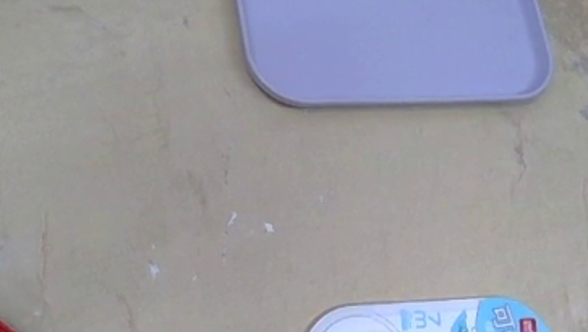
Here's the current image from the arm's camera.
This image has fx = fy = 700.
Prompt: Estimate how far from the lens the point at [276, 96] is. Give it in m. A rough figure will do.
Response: 0.43 m.

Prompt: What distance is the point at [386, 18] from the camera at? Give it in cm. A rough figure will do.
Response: 48 cm.

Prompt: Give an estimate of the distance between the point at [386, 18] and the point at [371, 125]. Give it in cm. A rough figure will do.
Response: 8 cm.

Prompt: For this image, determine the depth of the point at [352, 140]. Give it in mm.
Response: 439 mm.

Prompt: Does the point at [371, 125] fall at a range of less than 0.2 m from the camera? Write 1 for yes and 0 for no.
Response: 0

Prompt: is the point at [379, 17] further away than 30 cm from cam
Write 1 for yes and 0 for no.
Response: 1

